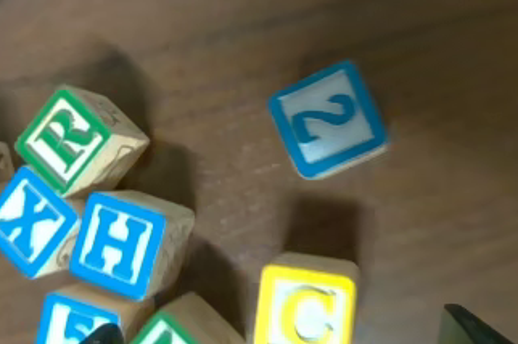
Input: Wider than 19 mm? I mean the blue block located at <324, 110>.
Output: yep
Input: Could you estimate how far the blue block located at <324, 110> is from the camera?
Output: ~164 mm
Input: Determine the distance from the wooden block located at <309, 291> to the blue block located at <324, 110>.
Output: ~57 mm
